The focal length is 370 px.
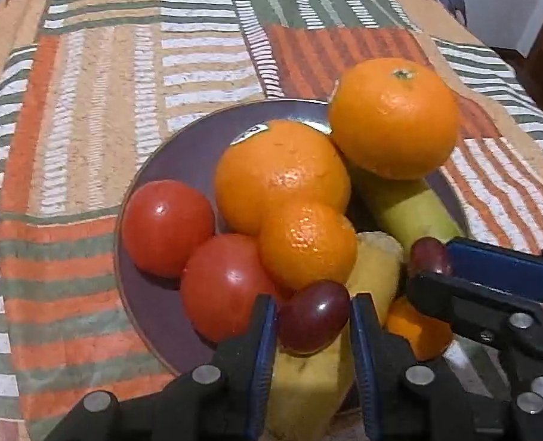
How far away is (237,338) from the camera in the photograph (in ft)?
0.323

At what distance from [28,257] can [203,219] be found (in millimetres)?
111

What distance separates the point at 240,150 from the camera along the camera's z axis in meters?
0.167

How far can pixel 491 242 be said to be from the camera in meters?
0.195

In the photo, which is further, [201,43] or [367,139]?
[201,43]

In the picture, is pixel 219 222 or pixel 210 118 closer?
pixel 219 222

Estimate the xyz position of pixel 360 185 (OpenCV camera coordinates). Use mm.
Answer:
(46, -18, 184)

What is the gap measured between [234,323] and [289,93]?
0.201m

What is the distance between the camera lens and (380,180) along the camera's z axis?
0.176 metres

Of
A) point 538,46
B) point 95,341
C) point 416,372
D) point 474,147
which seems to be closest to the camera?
point 416,372

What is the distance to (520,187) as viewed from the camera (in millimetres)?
225

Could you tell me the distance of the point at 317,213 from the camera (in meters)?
0.132

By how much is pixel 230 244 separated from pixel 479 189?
0.181 meters

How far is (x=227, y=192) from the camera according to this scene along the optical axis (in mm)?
166

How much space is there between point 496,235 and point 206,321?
0.587 feet

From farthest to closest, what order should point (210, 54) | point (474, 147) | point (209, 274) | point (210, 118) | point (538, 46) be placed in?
point (538, 46) > point (210, 54) > point (474, 147) > point (210, 118) > point (209, 274)

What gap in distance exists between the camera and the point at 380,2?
15.36 inches

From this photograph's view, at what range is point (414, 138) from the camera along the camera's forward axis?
13.9cm

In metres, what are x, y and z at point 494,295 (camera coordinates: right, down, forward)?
(0.074, 0.026, 0.104)

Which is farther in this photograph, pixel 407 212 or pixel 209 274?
pixel 407 212

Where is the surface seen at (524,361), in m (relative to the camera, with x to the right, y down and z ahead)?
(0.069, 0.040, 0.078)

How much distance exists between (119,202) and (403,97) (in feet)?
0.549
